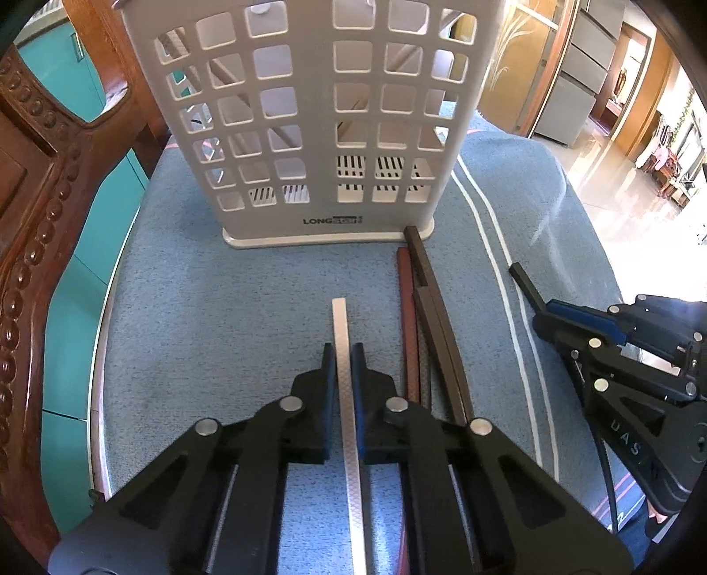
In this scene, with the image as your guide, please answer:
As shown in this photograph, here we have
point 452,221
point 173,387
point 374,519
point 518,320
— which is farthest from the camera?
point 452,221

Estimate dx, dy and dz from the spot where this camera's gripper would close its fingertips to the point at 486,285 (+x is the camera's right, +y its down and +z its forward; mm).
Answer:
(79, -35, 3)

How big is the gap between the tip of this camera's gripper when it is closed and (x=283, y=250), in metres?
0.063

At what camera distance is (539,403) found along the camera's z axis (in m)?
0.102

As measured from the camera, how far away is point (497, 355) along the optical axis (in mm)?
116

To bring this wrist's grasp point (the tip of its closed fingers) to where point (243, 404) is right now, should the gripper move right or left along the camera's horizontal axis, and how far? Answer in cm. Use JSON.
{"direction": "left", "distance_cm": 4.2}

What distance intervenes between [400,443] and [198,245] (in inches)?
5.54

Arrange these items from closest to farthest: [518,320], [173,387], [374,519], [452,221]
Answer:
[374,519], [173,387], [518,320], [452,221]

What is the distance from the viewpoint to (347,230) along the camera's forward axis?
5.65 inches

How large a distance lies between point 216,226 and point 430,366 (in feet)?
0.451

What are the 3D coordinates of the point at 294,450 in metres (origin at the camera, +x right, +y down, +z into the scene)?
(-0.013, 0.043, 0.062)

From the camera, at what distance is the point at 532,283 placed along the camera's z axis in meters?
0.130

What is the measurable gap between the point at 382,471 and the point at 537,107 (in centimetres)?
96.0

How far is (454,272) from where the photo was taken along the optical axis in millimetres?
137

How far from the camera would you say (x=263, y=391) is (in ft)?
0.348

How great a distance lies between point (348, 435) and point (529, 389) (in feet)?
0.303

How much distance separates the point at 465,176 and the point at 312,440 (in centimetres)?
18.9

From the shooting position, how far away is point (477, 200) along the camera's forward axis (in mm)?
162

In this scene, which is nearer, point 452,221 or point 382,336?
point 382,336

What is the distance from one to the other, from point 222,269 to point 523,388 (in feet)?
0.546

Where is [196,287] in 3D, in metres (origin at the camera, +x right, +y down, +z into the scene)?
(-0.076, 0.000, 0.128)

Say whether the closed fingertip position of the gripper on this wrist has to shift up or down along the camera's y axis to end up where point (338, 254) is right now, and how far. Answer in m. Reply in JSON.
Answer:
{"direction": "up", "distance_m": 0.052}

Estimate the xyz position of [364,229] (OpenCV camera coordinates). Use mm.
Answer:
(12, -31, 143)

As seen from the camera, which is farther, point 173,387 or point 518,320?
point 518,320

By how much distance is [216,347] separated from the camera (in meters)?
0.114

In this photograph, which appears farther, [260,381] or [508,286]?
[508,286]

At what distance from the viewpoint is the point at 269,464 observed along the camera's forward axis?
52 millimetres
